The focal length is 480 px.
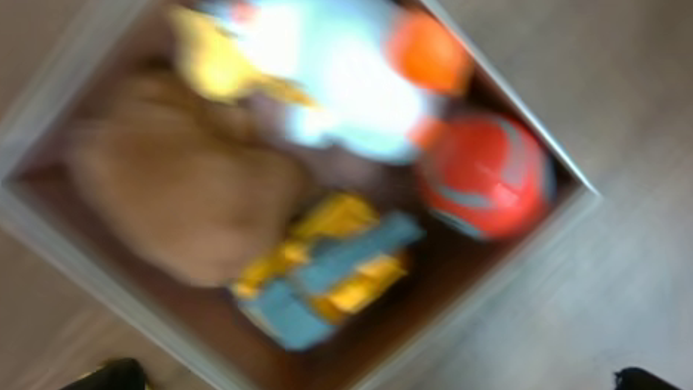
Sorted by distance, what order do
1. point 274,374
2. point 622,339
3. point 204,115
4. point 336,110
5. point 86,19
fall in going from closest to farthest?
point 336,110 < point 204,115 < point 274,374 < point 86,19 < point 622,339

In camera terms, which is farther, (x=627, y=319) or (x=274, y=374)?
(x=627, y=319)

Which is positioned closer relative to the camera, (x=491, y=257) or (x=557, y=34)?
(x=491, y=257)

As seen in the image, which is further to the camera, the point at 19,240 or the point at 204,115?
the point at 19,240

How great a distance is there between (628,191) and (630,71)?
0.237 ft

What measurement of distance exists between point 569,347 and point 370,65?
0.24 metres

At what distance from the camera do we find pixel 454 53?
191 mm

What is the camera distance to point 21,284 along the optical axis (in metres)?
0.34

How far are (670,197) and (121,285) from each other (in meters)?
0.32

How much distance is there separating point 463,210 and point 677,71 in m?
0.17

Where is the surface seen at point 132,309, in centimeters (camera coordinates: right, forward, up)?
(-10.2, 23.4, -5.5)

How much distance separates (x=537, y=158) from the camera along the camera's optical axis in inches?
8.06

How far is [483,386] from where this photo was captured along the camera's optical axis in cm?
33.0

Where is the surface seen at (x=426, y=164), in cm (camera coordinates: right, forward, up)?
(3.8, 22.6, 1.4)

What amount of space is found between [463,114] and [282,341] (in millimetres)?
150

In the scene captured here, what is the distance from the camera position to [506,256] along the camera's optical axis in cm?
22.1

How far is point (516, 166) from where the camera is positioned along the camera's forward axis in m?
0.20

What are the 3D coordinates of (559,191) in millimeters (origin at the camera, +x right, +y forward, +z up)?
(100, 217, 2)

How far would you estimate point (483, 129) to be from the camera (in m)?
0.21

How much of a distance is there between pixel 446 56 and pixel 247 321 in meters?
0.18

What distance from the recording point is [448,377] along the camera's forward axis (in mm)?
331

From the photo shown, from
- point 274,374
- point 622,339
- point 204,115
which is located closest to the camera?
point 204,115

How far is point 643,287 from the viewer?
0.986 ft
